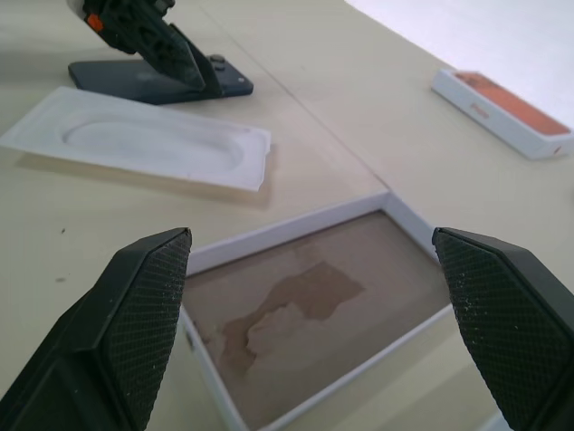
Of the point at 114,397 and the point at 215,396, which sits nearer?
the point at 114,397

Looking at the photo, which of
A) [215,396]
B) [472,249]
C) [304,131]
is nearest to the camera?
[472,249]

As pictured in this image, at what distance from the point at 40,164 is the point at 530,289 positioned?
0.279 m

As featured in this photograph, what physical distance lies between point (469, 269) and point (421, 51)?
673 mm

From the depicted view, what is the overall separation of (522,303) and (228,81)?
35.1 centimetres

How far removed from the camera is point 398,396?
182 millimetres

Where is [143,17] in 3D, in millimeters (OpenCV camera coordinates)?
(-103, -143, 253)

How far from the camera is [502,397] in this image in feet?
0.235

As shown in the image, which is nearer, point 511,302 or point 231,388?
point 511,302

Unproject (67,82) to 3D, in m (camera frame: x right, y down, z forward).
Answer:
(-0.192, -0.116, 0.306)

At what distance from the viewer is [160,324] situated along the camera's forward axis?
7.6 centimetres

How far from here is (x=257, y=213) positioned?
0.257m

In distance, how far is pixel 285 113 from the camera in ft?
1.213

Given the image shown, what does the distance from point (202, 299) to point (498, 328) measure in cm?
15.6

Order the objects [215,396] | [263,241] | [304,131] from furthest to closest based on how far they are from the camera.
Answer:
[304,131] > [263,241] > [215,396]

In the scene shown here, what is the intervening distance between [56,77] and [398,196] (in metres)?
0.320

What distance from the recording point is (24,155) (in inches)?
9.51

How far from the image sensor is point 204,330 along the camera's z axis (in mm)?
185

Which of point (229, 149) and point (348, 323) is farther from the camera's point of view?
point (229, 149)

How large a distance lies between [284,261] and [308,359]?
0.066 m

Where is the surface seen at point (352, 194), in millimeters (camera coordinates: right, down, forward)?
(55, -18, 301)

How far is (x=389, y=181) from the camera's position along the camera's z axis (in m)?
0.328

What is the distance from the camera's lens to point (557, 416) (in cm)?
6.2
